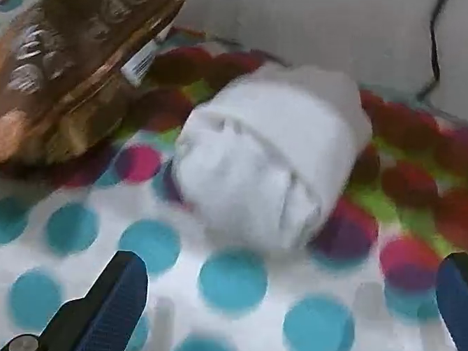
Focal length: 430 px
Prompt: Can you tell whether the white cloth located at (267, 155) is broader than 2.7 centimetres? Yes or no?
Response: Yes.

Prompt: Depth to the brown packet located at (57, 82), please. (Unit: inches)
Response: 5.9 inches.

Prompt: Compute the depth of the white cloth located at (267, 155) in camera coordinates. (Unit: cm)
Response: 13.1 centimetres.

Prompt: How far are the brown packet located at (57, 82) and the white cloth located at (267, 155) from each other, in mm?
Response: 90 millimetres.

